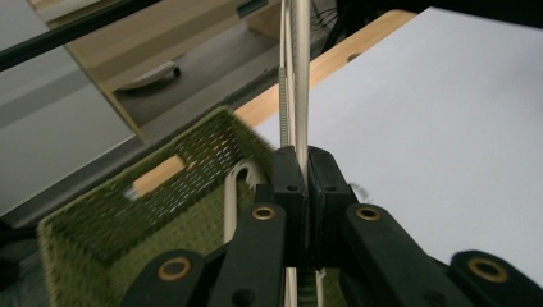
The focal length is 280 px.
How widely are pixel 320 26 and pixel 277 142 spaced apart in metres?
1.711

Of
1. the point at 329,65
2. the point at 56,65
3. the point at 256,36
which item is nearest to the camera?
the point at 329,65

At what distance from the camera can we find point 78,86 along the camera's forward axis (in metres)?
1.182

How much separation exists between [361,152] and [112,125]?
1.313 metres

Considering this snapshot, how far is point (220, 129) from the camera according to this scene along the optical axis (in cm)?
39.7

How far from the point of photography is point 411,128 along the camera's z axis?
0.452 meters

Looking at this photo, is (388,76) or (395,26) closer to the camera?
(388,76)

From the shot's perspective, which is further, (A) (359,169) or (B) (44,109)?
(B) (44,109)

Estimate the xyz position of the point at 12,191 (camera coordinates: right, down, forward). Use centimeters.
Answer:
(-116.5, 16.9, 123.8)

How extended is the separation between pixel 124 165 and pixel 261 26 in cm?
134.4

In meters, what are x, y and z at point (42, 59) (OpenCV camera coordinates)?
(-0.881, -0.362, 1.060)

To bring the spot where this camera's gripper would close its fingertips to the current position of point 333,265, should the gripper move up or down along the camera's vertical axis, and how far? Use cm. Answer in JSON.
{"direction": "down", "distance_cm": 2.6}

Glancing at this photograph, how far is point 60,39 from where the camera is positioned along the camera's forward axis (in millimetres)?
838

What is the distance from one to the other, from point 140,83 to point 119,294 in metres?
1.688

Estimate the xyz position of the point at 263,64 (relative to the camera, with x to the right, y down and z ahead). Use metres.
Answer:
(-0.056, -0.570, 1.779)

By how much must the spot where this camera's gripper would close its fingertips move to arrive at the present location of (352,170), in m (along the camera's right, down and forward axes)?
(0.113, 0.019, 0.307)

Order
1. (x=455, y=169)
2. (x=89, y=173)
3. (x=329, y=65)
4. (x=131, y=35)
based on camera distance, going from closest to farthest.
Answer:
(x=455, y=169) < (x=329, y=65) < (x=131, y=35) < (x=89, y=173)

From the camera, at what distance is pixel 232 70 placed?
5.895 ft

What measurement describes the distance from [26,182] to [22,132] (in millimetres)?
258

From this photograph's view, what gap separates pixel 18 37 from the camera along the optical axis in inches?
39.11

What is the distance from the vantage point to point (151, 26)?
1286mm

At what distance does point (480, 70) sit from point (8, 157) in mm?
1636

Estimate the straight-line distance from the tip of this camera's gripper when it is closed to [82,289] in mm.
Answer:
315

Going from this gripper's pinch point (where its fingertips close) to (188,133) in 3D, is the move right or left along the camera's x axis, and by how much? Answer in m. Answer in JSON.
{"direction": "left", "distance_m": 0.119}

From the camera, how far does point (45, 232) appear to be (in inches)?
11.90

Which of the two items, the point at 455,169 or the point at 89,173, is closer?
the point at 455,169

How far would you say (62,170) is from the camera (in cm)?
132.4
